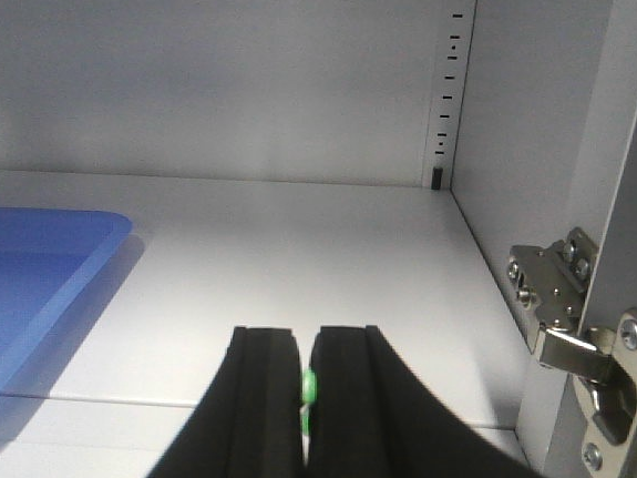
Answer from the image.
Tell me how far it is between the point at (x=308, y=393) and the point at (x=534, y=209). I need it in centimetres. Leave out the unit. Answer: 30
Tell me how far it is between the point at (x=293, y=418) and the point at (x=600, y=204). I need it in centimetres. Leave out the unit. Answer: 16
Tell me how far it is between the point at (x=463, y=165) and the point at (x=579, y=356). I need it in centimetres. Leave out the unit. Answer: 39
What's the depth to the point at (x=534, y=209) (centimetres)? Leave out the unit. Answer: 36
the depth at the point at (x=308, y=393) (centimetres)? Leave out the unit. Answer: 10
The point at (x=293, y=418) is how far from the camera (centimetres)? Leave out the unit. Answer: 9
